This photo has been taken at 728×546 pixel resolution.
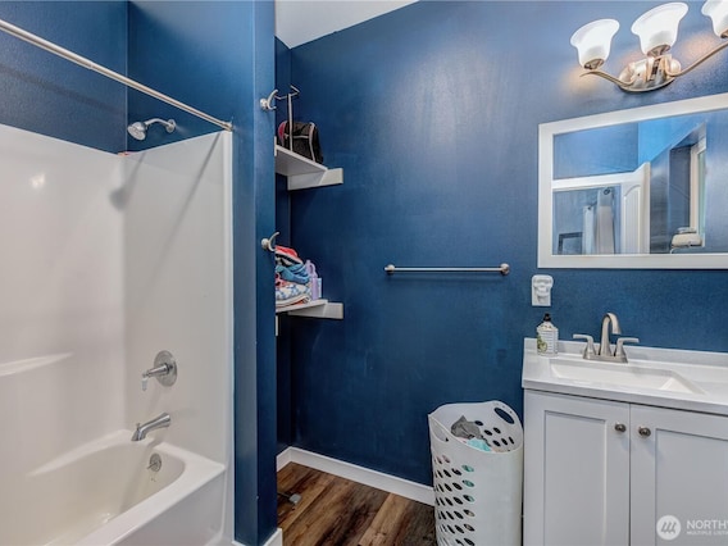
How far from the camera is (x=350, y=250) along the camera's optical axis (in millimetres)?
2010

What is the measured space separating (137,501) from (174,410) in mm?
405

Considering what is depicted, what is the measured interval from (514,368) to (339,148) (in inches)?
60.5

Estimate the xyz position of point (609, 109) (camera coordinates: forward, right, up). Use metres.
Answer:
(1.47, 1.06, 0.70)

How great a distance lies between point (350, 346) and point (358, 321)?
162mm

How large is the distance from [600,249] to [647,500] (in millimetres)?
930

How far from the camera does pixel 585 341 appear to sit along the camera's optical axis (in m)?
1.51

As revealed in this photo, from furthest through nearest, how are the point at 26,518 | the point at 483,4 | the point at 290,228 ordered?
the point at 290,228
the point at 483,4
the point at 26,518

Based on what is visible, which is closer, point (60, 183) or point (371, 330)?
point (60, 183)

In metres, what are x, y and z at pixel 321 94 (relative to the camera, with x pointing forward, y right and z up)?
(2.10, -0.27, 1.10)

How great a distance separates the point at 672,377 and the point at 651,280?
0.39 m

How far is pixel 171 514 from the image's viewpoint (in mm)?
1130

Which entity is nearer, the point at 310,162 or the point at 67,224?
the point at 67,224

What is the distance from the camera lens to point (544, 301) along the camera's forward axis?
1.56 metres

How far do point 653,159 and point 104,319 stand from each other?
2528 millimetres

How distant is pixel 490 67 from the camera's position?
1.66m

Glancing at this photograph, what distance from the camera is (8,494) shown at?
125cm

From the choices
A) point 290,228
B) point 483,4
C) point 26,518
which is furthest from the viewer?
point 290,228

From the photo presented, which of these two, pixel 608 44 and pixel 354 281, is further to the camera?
pixel 354 281

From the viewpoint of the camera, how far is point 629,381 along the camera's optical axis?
4.39 feet

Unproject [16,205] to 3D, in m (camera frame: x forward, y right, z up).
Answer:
(1.32, -1.34, 0.26)

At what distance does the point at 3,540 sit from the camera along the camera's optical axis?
1209 mm

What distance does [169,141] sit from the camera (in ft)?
4.97
